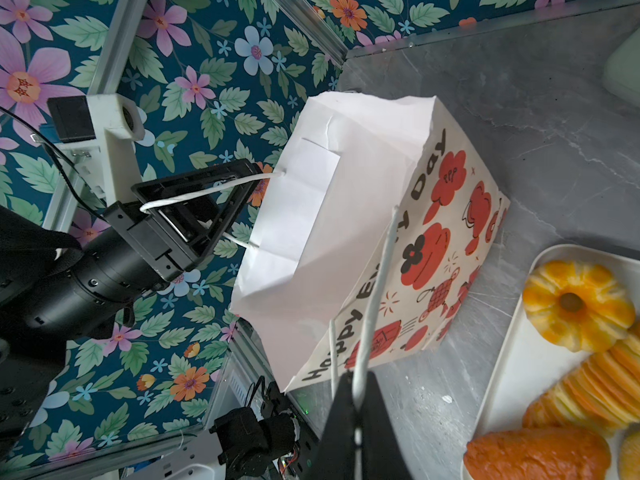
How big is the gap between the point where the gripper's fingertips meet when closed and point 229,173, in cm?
19.0

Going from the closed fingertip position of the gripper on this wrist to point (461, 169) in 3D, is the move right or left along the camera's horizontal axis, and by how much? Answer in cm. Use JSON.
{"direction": "right", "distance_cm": 9.5}

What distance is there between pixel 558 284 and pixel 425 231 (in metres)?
0.173

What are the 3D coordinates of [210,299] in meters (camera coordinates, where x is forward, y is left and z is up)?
(0.729, 0.269, -0.140)

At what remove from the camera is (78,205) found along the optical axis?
1.749ft

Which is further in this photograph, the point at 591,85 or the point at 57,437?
the point at 57,437

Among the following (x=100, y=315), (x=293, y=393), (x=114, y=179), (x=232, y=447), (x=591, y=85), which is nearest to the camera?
(x=114, y=179)

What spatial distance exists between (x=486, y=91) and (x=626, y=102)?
168mm

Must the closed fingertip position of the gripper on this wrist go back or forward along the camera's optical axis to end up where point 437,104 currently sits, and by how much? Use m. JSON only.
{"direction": "forward", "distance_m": 0.059}

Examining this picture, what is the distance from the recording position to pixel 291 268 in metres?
0.293

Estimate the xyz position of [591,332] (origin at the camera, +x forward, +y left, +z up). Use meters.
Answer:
(0.219, -0.252, -0.081)

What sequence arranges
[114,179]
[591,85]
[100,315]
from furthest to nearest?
1. [591,85]
2. [100,315]
3. [114,179]

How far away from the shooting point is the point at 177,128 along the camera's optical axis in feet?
1.893

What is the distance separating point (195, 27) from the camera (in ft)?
1.771

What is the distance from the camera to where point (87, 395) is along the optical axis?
63.4 cm

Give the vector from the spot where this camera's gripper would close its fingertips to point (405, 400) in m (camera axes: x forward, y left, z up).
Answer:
(0.297, -0.117, -0.175)

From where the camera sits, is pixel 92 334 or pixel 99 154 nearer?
pixel 99 154

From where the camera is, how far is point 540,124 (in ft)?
1.041

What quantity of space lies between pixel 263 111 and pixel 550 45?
560mm

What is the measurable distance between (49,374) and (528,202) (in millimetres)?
511

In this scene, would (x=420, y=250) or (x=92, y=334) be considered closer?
(x=420, y=250)

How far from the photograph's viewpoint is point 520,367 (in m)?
0.291

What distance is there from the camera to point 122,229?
214 millimetres

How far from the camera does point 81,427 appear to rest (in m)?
0.643

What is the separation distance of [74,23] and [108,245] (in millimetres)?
430

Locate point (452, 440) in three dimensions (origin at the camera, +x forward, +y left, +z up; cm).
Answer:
(33.6, -17.3, -24.4)

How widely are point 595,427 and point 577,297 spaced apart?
11.1 centimetres
